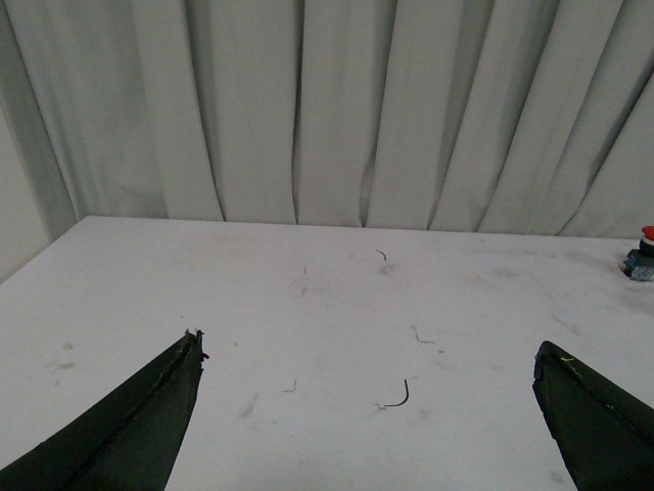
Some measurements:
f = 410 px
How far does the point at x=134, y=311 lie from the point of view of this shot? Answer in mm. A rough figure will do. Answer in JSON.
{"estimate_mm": 501}

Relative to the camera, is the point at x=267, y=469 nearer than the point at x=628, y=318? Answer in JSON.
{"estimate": true}

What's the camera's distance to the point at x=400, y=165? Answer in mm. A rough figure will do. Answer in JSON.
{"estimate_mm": 617}

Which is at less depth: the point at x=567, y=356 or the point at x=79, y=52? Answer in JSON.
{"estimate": "point at x=567, y=356"}

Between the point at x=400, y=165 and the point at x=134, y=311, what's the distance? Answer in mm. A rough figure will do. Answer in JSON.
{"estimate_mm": 420}

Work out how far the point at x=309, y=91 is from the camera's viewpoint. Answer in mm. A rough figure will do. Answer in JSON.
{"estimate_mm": 556}

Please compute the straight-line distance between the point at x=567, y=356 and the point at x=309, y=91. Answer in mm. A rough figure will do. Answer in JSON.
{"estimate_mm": 530}

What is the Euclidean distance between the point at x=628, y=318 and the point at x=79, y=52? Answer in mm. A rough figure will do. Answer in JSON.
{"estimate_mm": 806}

